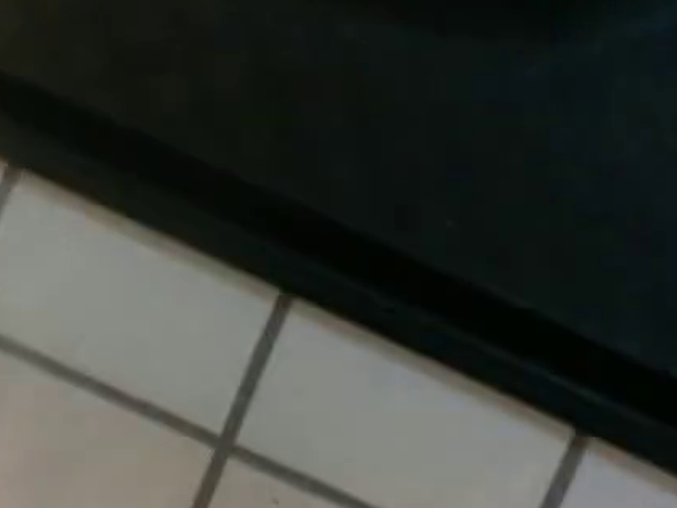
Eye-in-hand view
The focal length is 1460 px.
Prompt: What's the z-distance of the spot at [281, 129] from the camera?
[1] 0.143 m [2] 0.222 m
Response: [2] 0.222 m

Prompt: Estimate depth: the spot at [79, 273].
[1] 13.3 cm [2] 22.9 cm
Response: [2] 22.9 cm

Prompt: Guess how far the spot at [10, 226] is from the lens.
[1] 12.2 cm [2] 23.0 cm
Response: [2] 23.0 cm

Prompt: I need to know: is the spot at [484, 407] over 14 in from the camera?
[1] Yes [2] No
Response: [2] No

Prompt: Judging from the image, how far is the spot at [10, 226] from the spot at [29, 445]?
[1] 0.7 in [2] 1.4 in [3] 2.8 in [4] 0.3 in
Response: [2] 1.4 in

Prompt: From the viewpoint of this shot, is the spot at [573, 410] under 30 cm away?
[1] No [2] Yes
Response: [2] Yes

